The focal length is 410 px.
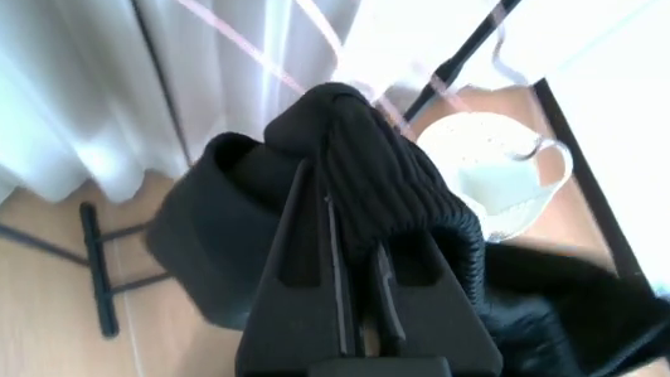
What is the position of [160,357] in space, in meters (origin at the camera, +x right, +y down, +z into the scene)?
(-0.500, 0.485, 1.168)

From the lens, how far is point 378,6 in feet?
3.22

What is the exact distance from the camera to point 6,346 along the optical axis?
1.10 meters

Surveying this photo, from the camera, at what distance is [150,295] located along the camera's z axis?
122.2 cm

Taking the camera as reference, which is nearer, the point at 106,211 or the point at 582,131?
the point at 106,211

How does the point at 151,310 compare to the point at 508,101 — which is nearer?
the point at 151,310

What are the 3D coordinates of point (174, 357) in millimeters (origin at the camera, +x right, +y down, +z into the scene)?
(-462, 486, 1175)

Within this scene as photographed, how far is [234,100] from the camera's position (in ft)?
3.56

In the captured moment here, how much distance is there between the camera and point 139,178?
4.258 feet

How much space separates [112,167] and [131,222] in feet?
0.75

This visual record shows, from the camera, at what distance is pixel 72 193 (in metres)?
1.27

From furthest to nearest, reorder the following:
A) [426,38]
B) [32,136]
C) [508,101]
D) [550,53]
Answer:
1. [508,101]
2. [550,53]
3. [426,38]
4. [32,136]

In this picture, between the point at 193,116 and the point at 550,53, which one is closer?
the point at 193,116

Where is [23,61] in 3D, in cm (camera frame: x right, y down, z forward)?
(-53.5, -21.9, 67.5)

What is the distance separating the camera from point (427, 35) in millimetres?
1102

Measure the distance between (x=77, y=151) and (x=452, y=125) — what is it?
1052 millimetres

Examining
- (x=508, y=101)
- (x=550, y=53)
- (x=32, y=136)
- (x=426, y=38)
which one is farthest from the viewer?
(x=508, y=101)

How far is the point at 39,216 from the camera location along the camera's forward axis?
1233mm

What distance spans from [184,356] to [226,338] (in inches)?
4.93

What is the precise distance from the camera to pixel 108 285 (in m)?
1.21

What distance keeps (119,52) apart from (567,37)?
134.3 cm

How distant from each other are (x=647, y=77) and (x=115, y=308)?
177.9 cm

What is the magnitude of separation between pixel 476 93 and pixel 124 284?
57.81 inches
